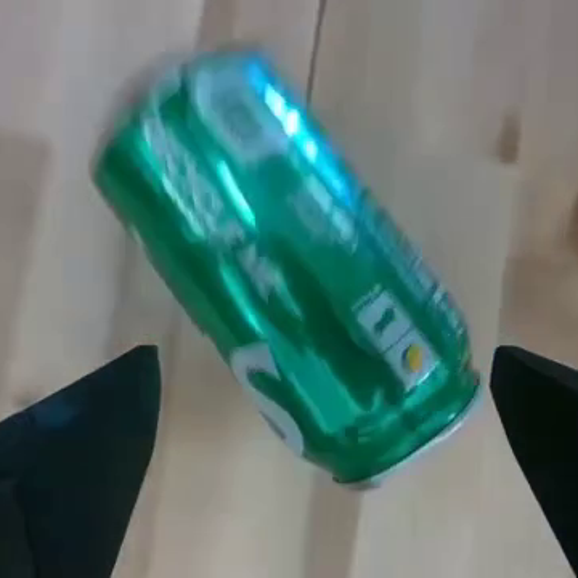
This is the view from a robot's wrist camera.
how far from the green can at 296,273 are the gripper tips right now
Give it in inches. Just the number.
Answer: 1.3
